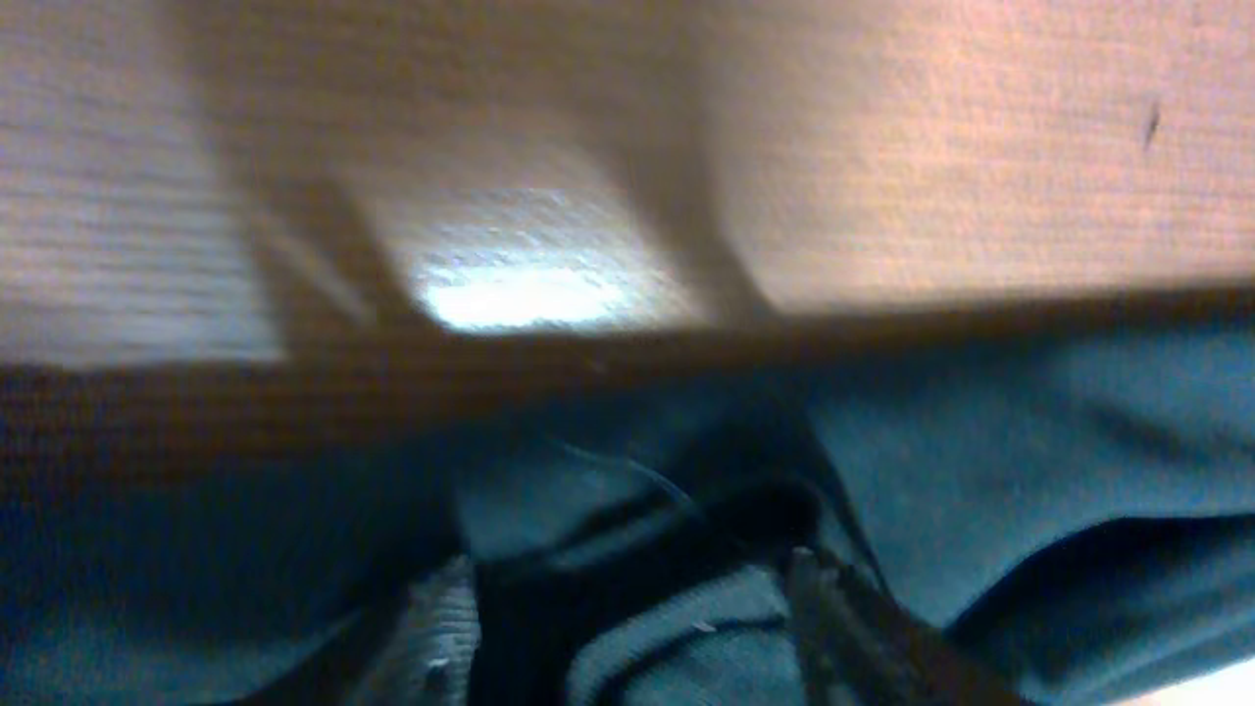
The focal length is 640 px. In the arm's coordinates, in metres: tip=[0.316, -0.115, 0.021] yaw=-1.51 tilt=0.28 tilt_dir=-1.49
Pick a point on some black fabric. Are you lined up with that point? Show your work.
Black fabric: at (1001, 448)
Going straight down, the gripper lands at: (594, 497)
Gap right in the image ≈ 0.087 m
Gap up in the image ≈ -0.002 m
Image right, in the arm's axes = (cos(yaw), sin(yaw)) = (cos(-1.51), sin(-1.51)) = (0.061, -0.998)
Image up, in the arm's axes = (-sin(yaw), cos(yaw)) = (0.998, 0.061)
Move = gap right × image right + gap up × image up = 0.087 × (0.061, -0.998) + (-0.002) × (0.998, 0.061) = (0.003, -0.087) m
New position = tip + move = (0.316, -0.115) + (0.003, -0.087) = (0.319, -0.202) m
Length of the move = √(0.003² + (-0.087)²) = 0.087 m
Lined up (within 0.02 m)? 0.087 ≥ 0.02, so no
